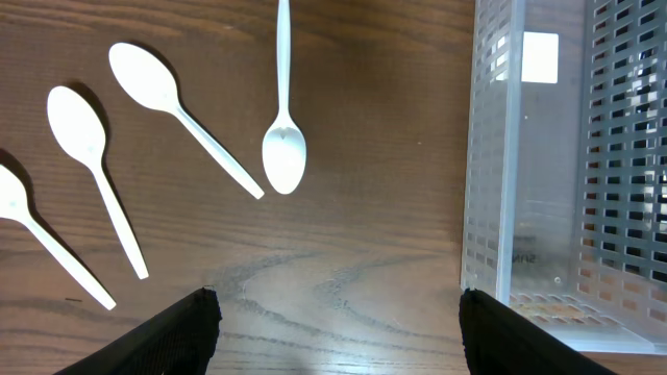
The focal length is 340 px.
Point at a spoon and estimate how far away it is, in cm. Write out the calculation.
Pixel: (147, 81)
Opposite edges: (112, 45), (262, 195)
Size in pixels = √((262 - 112)² + (195 - 45)²) = 212 px
True size ≈ 17.5 cm
Depth = focal length · true size / size in pixels = 340 · 17.5 / 212 = 28.1 cm
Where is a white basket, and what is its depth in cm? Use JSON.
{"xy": [566, 218], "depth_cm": 30.7}
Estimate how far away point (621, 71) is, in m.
0.269
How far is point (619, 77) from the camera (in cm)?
26.9
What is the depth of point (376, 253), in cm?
30.0
